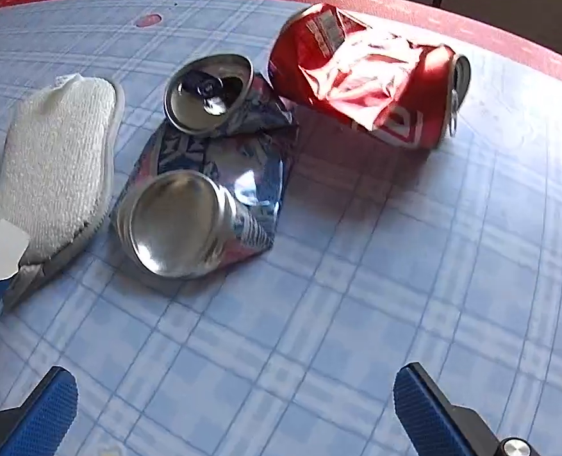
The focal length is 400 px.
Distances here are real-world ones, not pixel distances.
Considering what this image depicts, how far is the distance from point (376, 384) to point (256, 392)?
0.159 ft

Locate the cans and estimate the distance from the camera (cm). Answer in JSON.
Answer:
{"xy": [208, 188], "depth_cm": 17.3}

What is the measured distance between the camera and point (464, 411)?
83 mm

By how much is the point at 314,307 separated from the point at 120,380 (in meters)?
0.091

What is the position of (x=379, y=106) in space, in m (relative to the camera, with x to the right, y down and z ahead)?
(0.047, -0.057, 0.176)

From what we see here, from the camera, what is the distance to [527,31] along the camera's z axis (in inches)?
33.81

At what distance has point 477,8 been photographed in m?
0.870

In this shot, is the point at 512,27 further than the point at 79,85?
Yes

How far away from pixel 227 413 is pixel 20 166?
188mm

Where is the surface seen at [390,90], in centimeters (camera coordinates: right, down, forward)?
(5.4, -6.7, 17.9)

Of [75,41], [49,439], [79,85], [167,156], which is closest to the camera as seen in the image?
[49,439]

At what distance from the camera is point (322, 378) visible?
5.87 inches

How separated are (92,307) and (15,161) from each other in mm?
117

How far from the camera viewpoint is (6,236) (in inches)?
5.93

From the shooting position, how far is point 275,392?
147 millimetres

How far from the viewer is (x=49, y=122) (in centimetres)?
21.9

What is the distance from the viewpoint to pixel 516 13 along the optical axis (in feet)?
2.725

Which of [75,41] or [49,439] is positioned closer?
[49,439]
